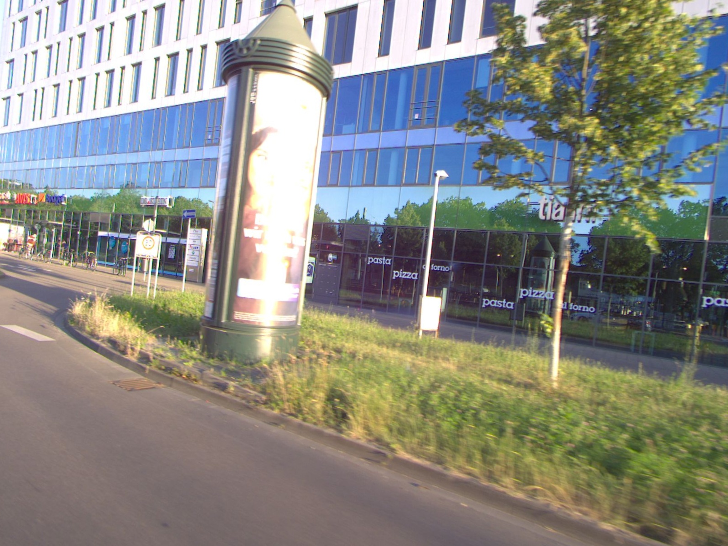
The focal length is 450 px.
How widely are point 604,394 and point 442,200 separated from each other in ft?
42.4

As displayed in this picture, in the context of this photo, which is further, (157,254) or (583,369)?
(157,254)

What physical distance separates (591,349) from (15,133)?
49395 millimetres

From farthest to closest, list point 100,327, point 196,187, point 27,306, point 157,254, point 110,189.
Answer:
1. point 110,189
2. point 196,187
3. point 157,254
4. point 27,306
5. point 100,327

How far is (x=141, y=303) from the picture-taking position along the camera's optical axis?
11167 mm

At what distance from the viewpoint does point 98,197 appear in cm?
3244

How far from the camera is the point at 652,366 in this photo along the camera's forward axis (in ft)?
42.9

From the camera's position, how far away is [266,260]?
626cm

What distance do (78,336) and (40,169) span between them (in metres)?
39.3

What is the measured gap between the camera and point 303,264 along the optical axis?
22.4ft

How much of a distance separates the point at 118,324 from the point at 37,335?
126 centimetres

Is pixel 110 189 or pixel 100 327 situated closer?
pixel 100 327

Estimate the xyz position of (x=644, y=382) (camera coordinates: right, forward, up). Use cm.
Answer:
(565, 936, -214)

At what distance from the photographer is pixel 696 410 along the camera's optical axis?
6.72 meters

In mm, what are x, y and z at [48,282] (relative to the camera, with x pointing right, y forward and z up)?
(-12416, 16989, -350)

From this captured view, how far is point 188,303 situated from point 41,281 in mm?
9985

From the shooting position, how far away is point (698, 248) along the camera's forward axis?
14.9 meters

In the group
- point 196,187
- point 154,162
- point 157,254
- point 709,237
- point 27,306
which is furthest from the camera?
point 154,162

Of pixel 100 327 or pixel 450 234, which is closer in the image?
pixel 100 327

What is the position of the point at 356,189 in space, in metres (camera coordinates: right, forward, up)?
(-0.37, 21.30, 3.75)

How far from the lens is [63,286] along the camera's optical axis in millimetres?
15792

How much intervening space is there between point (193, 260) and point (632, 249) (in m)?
24.2

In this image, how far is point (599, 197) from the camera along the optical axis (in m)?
6.73
